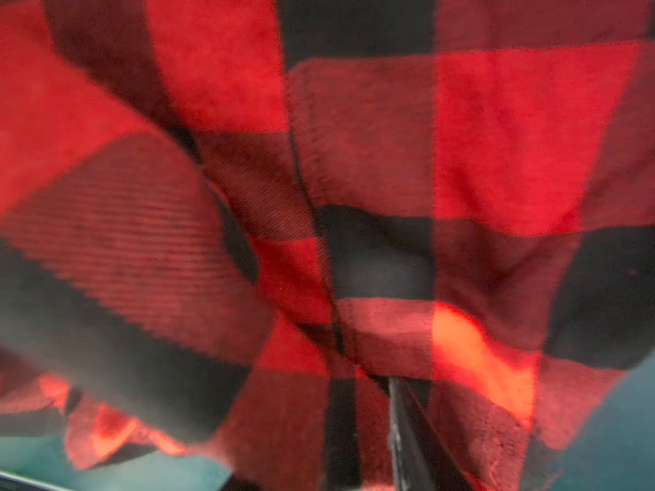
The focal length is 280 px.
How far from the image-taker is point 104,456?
110mm

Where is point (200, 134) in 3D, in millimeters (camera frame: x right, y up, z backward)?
(-39, 32, -86)

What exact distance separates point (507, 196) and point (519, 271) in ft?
0.08

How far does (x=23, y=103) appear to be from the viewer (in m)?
0.06

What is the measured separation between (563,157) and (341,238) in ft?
0.22

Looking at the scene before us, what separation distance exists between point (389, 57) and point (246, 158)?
0.161 ft

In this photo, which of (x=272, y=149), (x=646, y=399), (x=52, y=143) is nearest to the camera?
(x=52, y=143)

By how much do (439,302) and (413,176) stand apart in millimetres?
50

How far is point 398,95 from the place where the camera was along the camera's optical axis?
0.07 metres

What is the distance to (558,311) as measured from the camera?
3.20 inches

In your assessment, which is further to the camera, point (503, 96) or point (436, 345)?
point (436, 345)

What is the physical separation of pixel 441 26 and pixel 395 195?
0.04 meters

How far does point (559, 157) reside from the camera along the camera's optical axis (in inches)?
2.64

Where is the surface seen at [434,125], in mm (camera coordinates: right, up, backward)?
(29, 30, -73)

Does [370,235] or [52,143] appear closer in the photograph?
[52,143]

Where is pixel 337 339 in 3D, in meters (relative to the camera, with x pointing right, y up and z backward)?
(0.005, -0.039, -0.125)

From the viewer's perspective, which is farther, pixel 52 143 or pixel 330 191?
pixel 330 191

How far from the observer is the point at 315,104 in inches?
2.95

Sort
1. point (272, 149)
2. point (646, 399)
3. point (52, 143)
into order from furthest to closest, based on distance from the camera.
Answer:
point (646, 399) → point (272, 149) → point (52, 143)

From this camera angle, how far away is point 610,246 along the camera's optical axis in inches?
2.76

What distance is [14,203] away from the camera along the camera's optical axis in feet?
0.19

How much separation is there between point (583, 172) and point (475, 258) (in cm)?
3.5

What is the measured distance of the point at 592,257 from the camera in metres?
0.07
